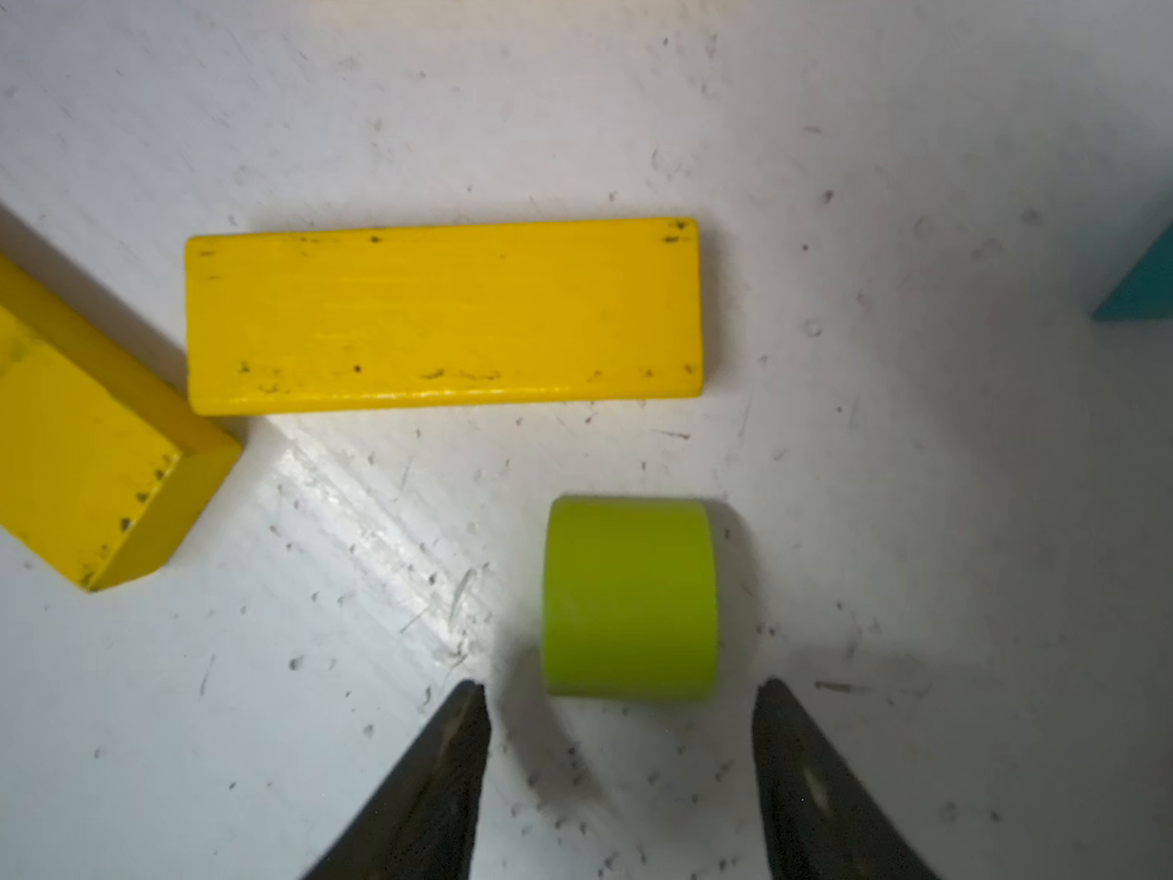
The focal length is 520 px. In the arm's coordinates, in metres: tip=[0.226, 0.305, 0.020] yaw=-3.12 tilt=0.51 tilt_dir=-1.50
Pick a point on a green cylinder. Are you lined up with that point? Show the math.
Green cylinder: at (632, 569)
Where the gripper would land: (624, 686)
Gap right in the image ≈ 0.002 m
Gap up in the image ≈ 0.026 m
Image right, in the arm's axes = (cos(yaw), sin(yaw)) = (cos(-3.12), sin(-3.12)) = (-1.000, -0.022)
Image up, in the arm's axes = (-sin(yaw), cos(yaw)) = (0.022, -1.000)
Move = gap right × image right + gap up × image up = 0.002 × (-1.000, -0.022) + 0.026 × (0.022, -1.000) = (-0.001, -0.026) m
New position = tip + move = (0.226, 0.305) + (-0.001, -0.026) = (0.225, 0.279) m
Length of the move = √((-0.001)² + (-0.026)²) = 0.026 m
Lined up (within 0.02 m)? 0.026 ≥ 0.02, so no
